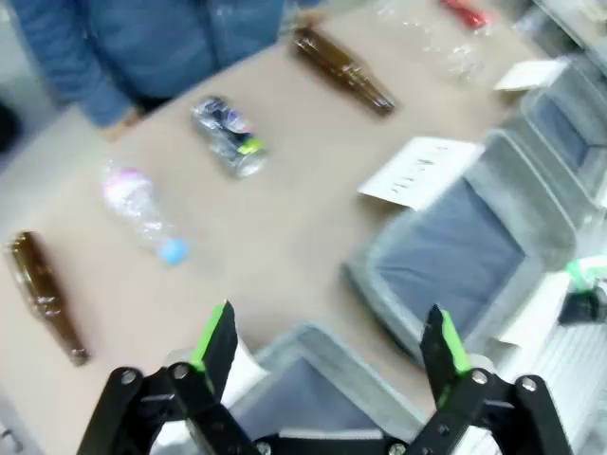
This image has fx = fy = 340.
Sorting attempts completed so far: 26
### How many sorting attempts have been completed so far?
26 attempts

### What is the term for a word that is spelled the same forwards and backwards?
Such a word is called a palindrome.

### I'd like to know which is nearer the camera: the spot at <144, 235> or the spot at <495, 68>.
the spot at <144, 235>

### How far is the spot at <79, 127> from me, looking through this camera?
approx. 57.2 inches

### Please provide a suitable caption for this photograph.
A gripper is positioned above a table holding bottles, a can and grey bins.

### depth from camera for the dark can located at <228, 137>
approx. 16.5 inches

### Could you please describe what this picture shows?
The picture shows a tabletop with brown glass bottles, a clear plastic bottle, a can and several grey bins with white paper beside them, while a person in blue clothing stands at the far edge and a black gripper with green markings is visible in the foreground.

